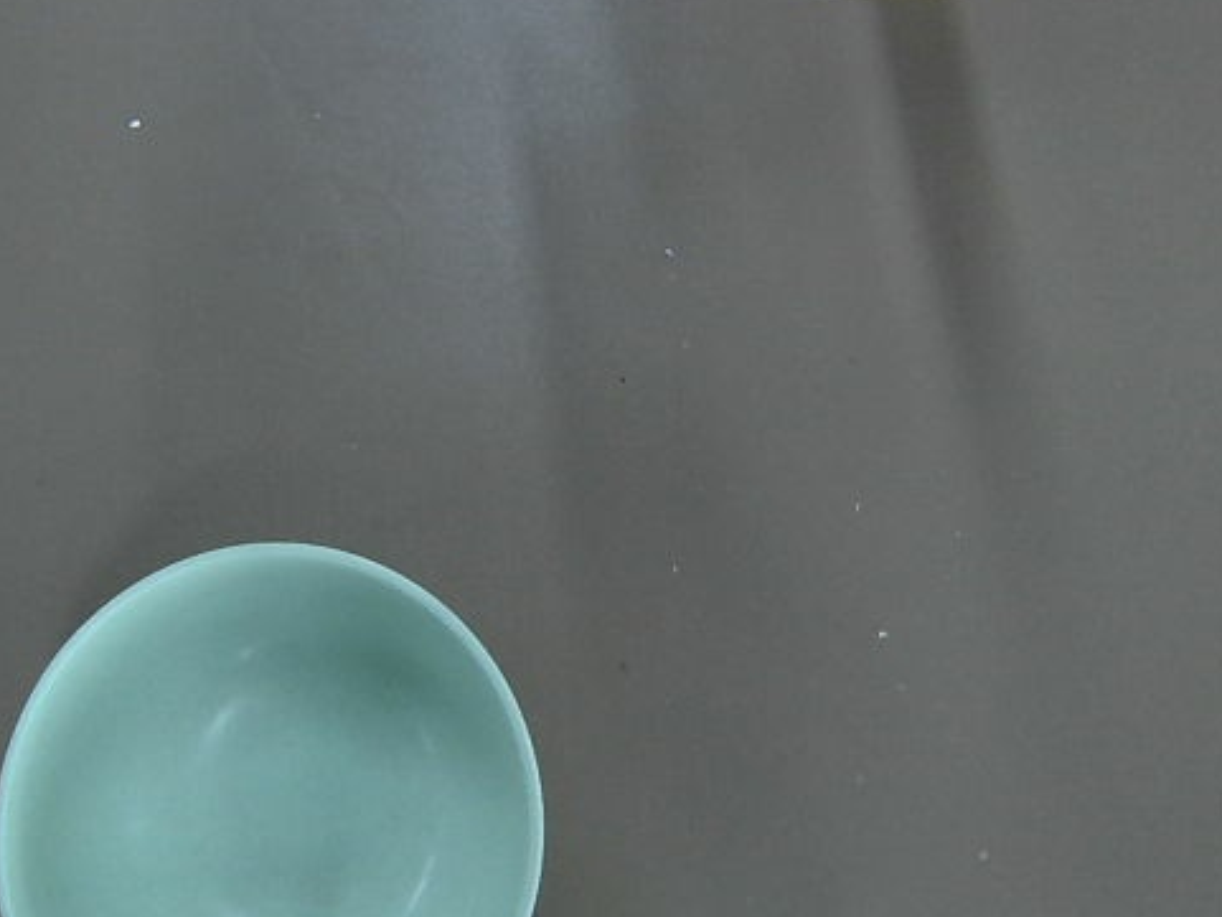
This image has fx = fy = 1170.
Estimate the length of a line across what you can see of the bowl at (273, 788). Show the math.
True span ≈ 13.2 cm
Edge pixels: (3, 770), (537, 770)
Span in the image = 537 - 3 = 534 px
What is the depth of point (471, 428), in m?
0.363
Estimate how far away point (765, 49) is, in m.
0.387
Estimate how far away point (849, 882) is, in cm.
32.5
